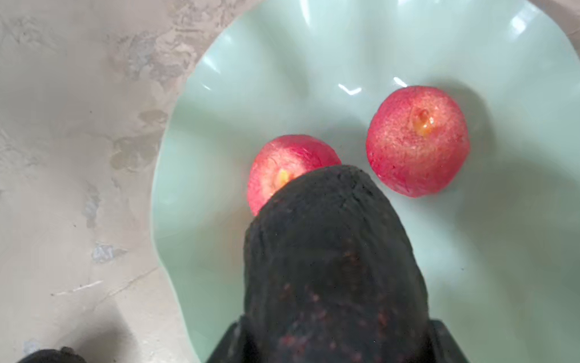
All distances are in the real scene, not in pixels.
Length of the straight line joining the spot at (123, 338) and the spot at (167, 181)?
Answer: 11.2cm
Length of the straight line joining the spot at (457, 243) and the spot at (453, 269)?
Answer: 1.5cm
Length of the straight line joining the spot at (300, 229) and the spot at (302, 13)?
Answer: 18.2cm
Compared with the spot at (123, 338), is the spot at (453, 269) farther from the camera?
Answer: No
Let me know the depth of the spot at (167, 181).
Answer: 22.3cm
Compute the depth of the spot at (457, 243) in camera coordinates.
Answer: 21.4cm
Give me the range from the camera to the spot at (243, 111).
Answer: 24.9cm
Depth to the spot at (300, 229), please.
Answer: 9.4cm
